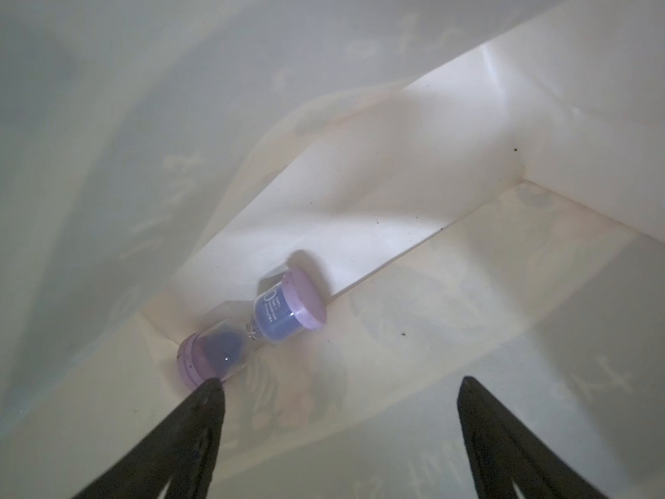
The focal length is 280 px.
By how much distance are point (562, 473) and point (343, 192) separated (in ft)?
0.705

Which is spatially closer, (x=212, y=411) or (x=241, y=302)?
(x=212, y=411)

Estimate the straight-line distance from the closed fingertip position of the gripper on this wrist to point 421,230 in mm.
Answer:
174

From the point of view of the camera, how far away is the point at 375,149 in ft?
0.819

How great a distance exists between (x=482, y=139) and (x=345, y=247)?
0.496 feet

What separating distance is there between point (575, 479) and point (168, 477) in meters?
0.094

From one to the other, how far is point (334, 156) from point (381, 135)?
4.6 centimetres

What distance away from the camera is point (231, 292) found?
0.253 metres

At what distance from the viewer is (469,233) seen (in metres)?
0.236

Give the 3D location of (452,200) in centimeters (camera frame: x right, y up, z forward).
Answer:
(10.5, 4.0, 24.0)

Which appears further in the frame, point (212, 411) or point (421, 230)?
point (421, 230)

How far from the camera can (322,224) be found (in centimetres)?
24.9

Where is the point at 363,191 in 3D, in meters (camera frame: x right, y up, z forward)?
(0.028, 0.049, 0.248)

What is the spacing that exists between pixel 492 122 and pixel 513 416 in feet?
0.787

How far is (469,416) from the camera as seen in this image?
0.088 m

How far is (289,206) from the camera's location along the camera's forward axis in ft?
0.833

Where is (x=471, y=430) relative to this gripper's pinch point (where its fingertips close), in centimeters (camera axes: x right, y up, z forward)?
(3.9, -0.4, -1.0)

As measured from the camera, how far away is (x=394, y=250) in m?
0.242

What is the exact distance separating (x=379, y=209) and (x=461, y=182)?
0.246 ft

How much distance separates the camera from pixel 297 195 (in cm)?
25.4

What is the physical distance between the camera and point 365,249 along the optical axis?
0.800ft

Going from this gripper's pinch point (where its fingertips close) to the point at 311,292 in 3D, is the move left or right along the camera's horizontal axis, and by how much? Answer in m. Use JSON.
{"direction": "left", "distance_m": 0.022}

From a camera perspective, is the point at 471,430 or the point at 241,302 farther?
the point at 241,302

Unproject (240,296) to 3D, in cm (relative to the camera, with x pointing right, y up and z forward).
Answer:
(-8.1, -3.9, 25.2)
